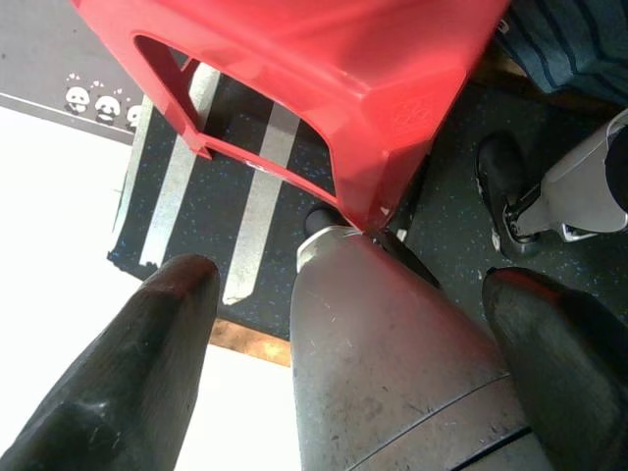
How far off is point 474,387 from the dark striped mat seen at 236,195 (meters)?
0.588
the dark striped mat seen at 236,195 vs point 474,387, which is further away
dark striped mat seen at 236,195
Not the pixel distance, the real one: how far is point 144,171 from point 584,230 (meters)?
0.623
